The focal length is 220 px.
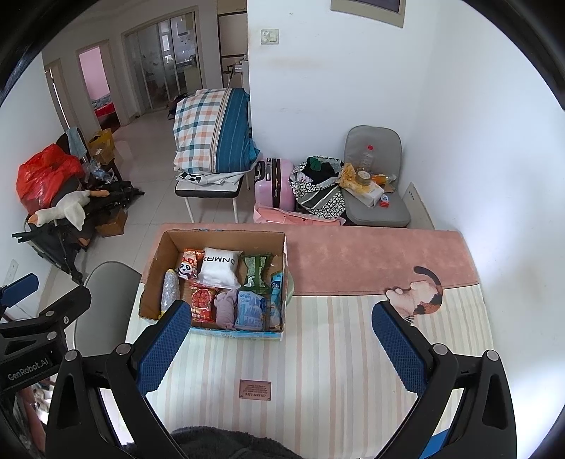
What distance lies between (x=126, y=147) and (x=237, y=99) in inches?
102.31

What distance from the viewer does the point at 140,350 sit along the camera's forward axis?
0.213 ft

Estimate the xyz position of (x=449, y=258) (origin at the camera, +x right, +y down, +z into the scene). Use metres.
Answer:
(0.627, 0.071, 0.625)

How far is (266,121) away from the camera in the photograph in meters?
1.140

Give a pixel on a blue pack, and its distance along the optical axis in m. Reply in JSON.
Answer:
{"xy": [249, 310], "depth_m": 0.480}

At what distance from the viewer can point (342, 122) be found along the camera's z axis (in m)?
1.104

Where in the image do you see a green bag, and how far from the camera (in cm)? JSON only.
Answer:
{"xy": [256, 269], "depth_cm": 53.7}

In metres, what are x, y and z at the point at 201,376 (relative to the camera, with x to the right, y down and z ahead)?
(-0.189, 0.331, 0.422)

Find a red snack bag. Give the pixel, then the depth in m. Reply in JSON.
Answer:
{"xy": [203, 304], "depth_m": 0.493}

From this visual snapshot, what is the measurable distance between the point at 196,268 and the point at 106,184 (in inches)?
69.54

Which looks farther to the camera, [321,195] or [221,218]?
[221,218]

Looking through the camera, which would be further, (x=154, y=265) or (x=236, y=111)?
(x=236, y=111)

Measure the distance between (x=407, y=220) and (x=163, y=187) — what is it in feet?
6.885

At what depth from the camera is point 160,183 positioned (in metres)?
1.931

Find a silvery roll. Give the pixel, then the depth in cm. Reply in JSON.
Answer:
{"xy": [170, 290], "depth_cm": 49.8}

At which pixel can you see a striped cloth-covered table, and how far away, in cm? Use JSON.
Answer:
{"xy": [335, 346], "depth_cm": 47.8}

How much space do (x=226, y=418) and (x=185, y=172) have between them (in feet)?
4.254

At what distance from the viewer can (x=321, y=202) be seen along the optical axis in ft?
3.971

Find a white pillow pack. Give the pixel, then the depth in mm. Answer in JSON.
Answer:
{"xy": [219, 267], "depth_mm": 538}

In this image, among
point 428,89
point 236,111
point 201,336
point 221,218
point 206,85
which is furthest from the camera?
point 206,85

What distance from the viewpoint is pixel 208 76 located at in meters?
2.862

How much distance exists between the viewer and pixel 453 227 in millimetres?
755

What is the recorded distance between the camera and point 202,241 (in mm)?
573
